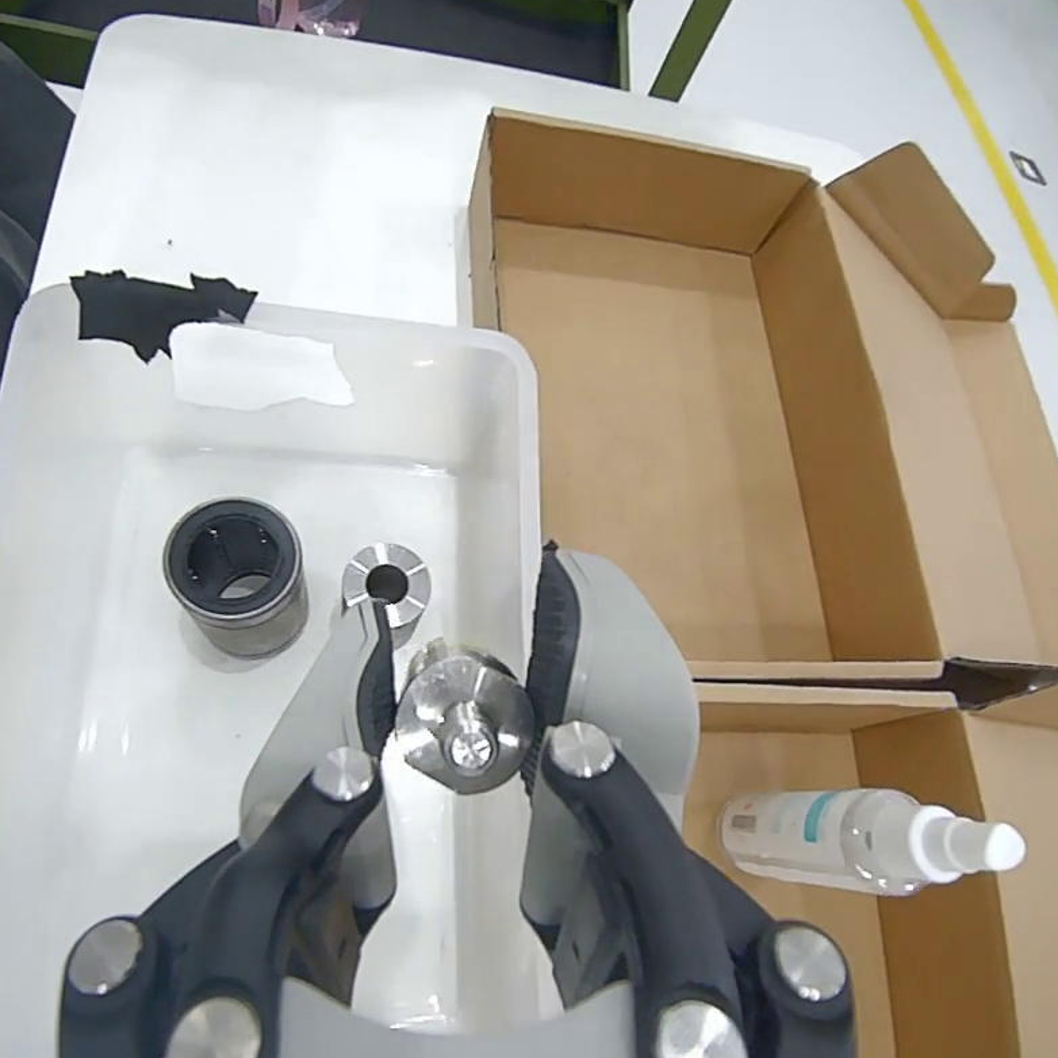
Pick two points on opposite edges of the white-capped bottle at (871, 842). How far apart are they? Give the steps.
Physical span ≈ 3.8 cm
Opposite edges: (866, 890), (878, 790)
Span in the image = √((878 - 866)² + (890 - 790)²) = 101 px
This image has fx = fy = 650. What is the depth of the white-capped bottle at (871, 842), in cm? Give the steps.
Distance = focal length × physical span / span in the image = 650 × 3.8 / 101 = 24.5 cm
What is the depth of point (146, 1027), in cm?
6.5
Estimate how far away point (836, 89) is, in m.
1.647
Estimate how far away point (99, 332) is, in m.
0.251
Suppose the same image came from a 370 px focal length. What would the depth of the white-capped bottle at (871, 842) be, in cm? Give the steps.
Distance = focal length × physical span / span in the image = 370 × 3.8 / 101 = 13.9 cm
